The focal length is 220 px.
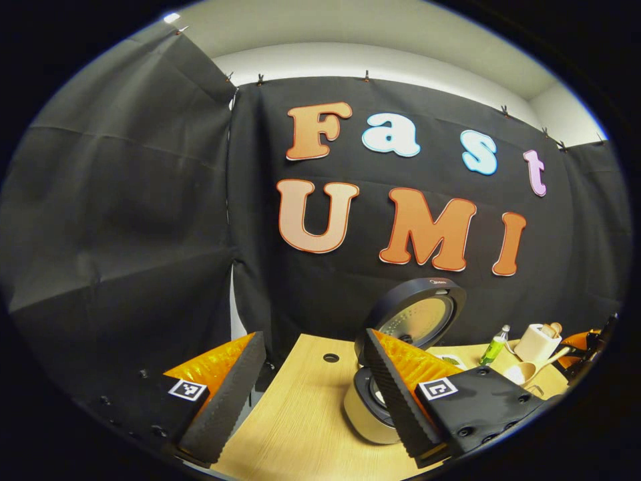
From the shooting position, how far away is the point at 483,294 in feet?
2.338

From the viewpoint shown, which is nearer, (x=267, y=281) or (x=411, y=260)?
(x=411, y=260)

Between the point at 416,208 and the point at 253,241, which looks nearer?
the point at 416,208

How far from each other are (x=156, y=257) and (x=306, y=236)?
0.590 m

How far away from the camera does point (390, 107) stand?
29.04 inches

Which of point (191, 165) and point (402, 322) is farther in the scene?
point (191, 165)

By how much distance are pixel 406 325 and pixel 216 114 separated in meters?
1.169

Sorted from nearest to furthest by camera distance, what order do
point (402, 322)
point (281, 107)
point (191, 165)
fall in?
point (402, 322)
point (191, 165)
point (281, 107)

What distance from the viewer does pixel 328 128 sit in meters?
0.809

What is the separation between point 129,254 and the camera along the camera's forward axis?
39.2 centimetres

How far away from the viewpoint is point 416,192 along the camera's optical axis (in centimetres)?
74.9

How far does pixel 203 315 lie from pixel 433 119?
4.517 feet

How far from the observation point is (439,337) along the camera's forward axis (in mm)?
416

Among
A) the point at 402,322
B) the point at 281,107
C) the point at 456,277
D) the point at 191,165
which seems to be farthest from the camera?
the point at 281,107

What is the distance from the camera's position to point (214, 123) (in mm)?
754

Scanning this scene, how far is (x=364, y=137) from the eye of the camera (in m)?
0.782

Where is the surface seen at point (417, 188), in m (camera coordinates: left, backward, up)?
(-0.382, -0.753, 0.230)

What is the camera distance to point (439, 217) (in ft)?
2.421

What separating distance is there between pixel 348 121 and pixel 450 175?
1.636 ft

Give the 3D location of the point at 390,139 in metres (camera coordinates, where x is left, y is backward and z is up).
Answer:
(-0.292, -0.759, 0.471)

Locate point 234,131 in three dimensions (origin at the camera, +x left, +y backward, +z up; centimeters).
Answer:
(43.0, -89.2, 63.6)

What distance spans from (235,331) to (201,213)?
74.9cm

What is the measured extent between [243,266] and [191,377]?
0.985 meters
